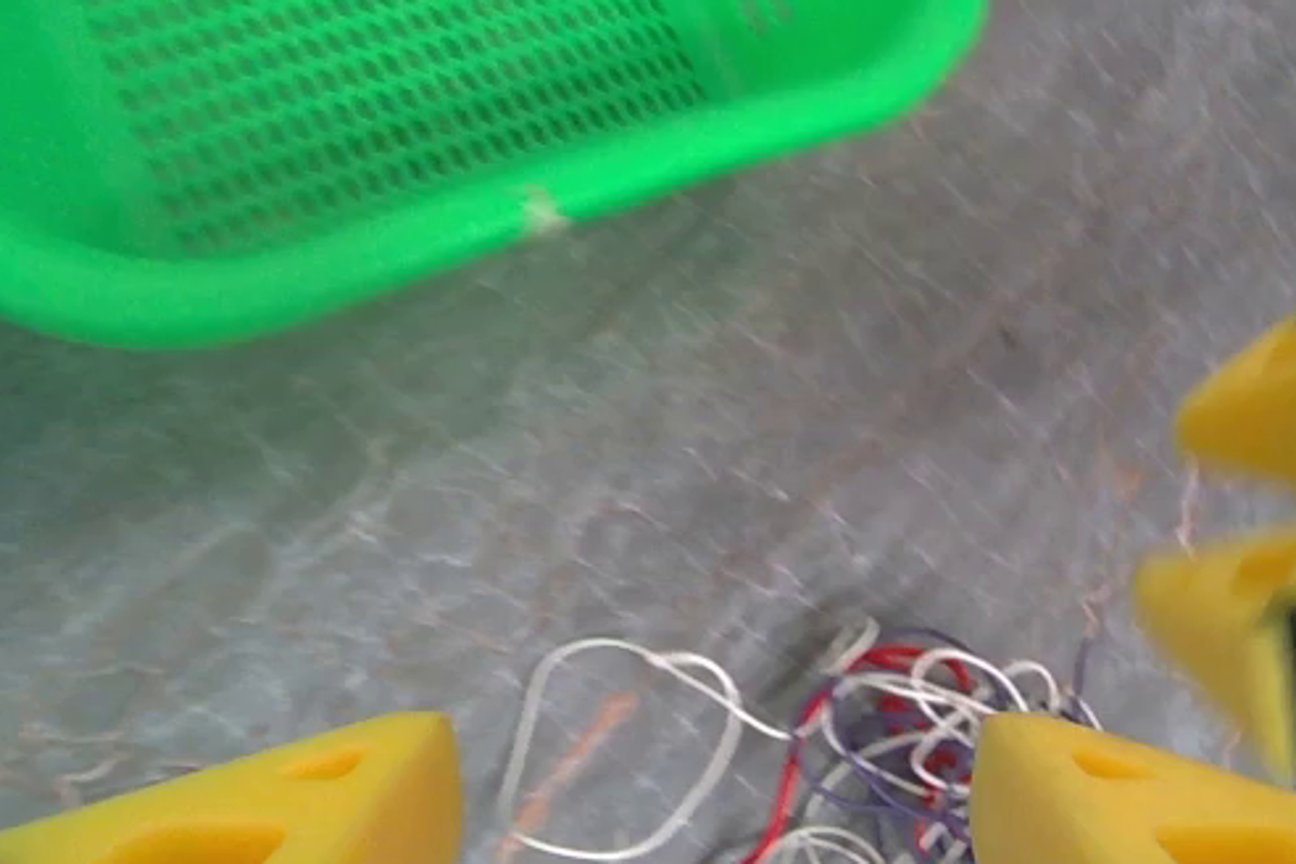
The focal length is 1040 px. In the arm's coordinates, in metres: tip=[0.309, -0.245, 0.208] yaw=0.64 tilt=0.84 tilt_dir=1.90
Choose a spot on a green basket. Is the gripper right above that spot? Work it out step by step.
Green basket: pixel (259, 30)
Spot straight below the gripper: (479, 749)
Offset right in the image ≈ -0.079 m
Offset up in the image ≈ 0.202 m
Image right, in the arm's axes = (cos(yaw), sin(yaw)) = (cos(0.64), sin(0.64)) = (0.802, 0.597)
Image up, in the arm's axes = (-sin(yaw), cos(yaw)) = (-0.597, 0.802)
Move = offset right × image right + offset up × image up = -0.079 × (0.802, 0.597) + 0.202 × (-0.597, 0.802) = (-0.184, 0.115) m
Target = tip + move = (0.309, -0.245) + (-0.184, 0.115) = (0.125, -0.130) m
Distance to move = √((-0.184)² + 0.115²) = 0.217 m
Lined up (within 0.02 m)? 0.217 ≥ 0.02, so no
